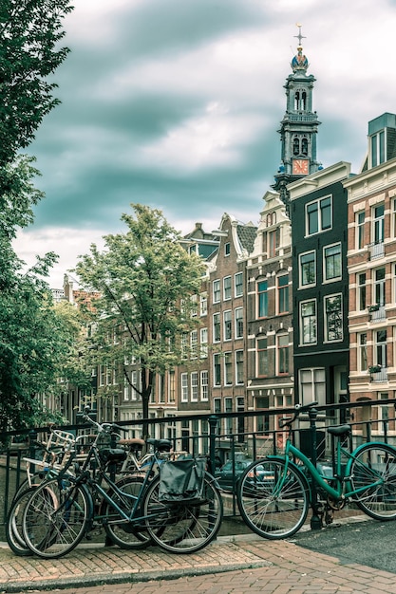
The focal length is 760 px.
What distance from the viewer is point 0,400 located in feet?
64.3

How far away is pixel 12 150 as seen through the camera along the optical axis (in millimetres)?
12172

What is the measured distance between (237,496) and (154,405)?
153ft

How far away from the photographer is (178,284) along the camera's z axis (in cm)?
3653

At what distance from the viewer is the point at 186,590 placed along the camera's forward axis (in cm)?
591

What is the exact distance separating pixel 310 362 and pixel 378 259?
280 inches

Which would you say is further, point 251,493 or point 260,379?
point 260,379

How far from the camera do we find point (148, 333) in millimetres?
40719

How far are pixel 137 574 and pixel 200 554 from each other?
80 cm

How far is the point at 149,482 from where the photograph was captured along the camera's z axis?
7.09 metres

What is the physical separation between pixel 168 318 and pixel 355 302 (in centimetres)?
884

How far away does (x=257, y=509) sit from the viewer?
24.5 ft

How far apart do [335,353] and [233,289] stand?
10171mm

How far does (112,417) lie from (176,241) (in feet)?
95.1

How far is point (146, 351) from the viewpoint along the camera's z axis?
35375 mm

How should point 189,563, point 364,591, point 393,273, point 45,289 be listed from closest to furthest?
point 364,591 < point 189,563 < point 45,289 < point 393,273

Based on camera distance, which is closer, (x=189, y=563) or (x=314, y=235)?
(x=189, y=563)

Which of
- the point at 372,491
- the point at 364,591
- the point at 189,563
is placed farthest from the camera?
the point at 372,491

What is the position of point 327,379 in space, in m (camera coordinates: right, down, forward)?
(6.33, 4.02, 37.41)

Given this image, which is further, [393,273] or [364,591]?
[393,273]

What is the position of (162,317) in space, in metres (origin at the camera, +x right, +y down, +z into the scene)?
(-1.68, 0.98, 36.53)

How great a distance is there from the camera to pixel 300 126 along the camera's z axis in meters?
76.9

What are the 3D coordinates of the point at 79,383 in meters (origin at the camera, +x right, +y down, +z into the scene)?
(-7.53, 5.51, 48.47)
